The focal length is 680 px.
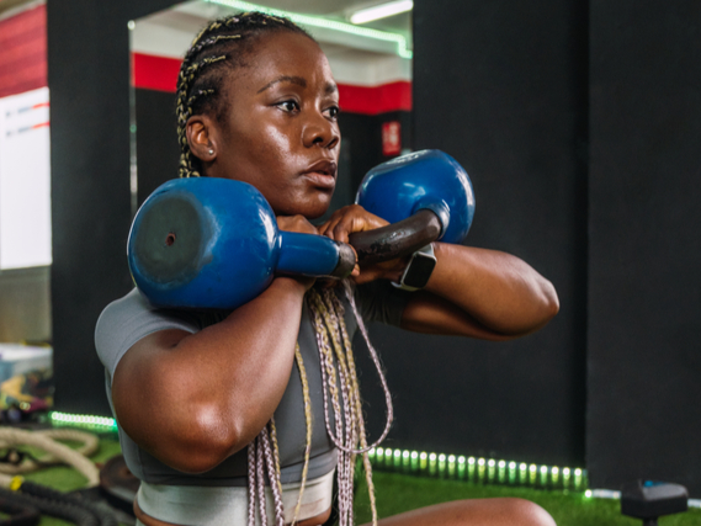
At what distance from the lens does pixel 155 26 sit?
3.35 m

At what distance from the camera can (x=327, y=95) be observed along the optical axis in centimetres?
104

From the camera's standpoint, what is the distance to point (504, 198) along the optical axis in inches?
100

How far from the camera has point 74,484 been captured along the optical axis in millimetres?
2830

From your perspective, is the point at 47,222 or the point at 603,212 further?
the point at 47,222

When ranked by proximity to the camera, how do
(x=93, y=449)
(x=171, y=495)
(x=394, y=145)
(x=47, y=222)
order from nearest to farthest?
(x=171, y=495)
(x=394, y=145)
(x=93, y=449)
(x=47, y=222)

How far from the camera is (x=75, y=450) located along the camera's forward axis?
10.2 ft

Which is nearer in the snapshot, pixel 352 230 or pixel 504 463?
pixel 352 230

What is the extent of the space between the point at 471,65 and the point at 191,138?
176cm

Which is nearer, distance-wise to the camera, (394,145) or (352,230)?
(352,230)

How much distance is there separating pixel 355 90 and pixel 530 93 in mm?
639

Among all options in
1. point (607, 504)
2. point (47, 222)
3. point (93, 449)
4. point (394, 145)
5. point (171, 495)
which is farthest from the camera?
point (47, 222)

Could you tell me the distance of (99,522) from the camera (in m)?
2.16

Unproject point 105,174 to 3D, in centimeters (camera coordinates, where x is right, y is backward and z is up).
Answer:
(-132, -363, 48)

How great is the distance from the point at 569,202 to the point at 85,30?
2.78m

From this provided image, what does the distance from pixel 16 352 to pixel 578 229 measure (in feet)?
10.6

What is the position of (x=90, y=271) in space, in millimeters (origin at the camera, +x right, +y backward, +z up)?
(-1433, -3714, -47)

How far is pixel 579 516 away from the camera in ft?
7.15

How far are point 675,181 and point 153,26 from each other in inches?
97.9

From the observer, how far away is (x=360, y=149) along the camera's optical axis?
266 cm

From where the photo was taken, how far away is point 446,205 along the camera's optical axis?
44.0 inches

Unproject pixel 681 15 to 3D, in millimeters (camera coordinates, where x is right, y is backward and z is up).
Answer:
(1032, -2183, 773)

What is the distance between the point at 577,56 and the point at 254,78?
1.76m
